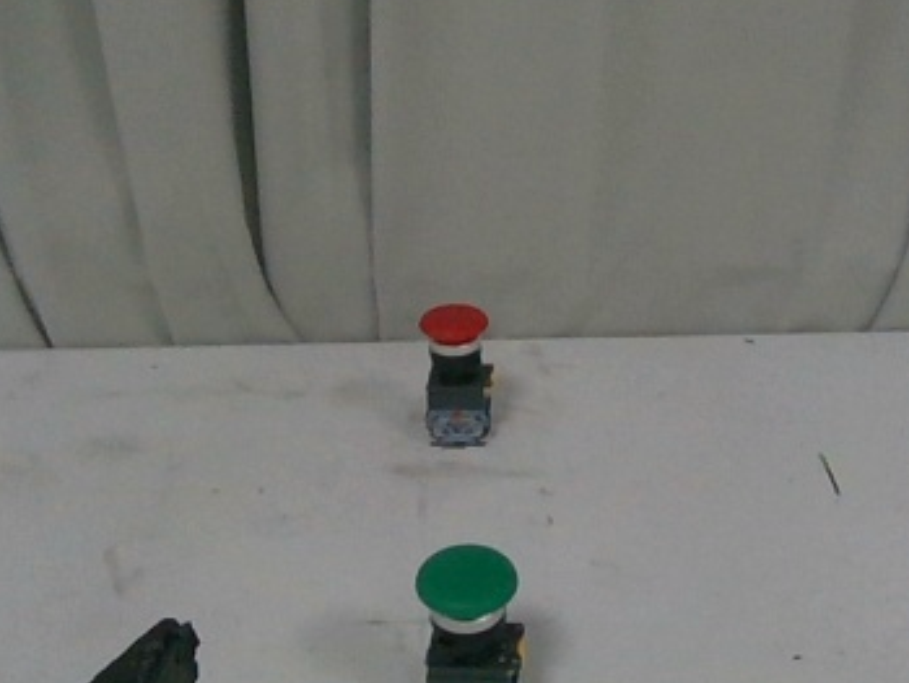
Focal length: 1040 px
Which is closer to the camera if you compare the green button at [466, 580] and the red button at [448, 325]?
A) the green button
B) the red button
A)
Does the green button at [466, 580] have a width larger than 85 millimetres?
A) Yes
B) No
B)
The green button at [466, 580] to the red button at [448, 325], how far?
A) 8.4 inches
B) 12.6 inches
A)
